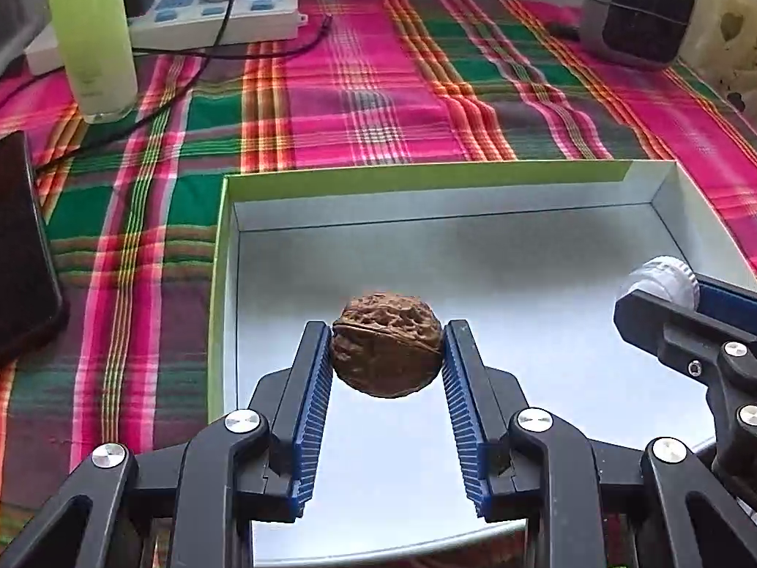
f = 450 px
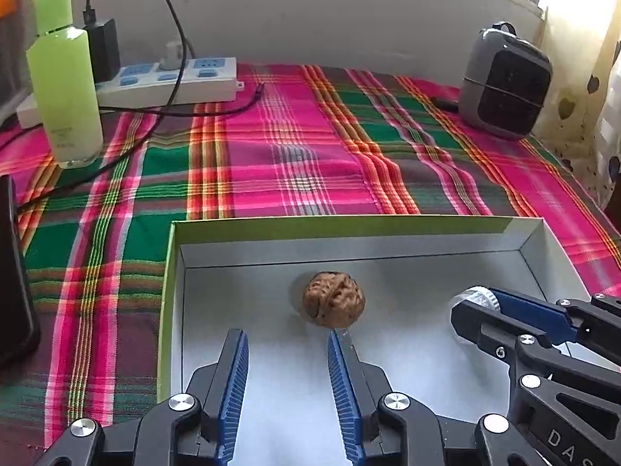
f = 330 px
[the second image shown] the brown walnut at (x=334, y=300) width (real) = 2.8cm
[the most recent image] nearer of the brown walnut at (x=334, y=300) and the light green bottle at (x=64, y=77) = The brown walnut
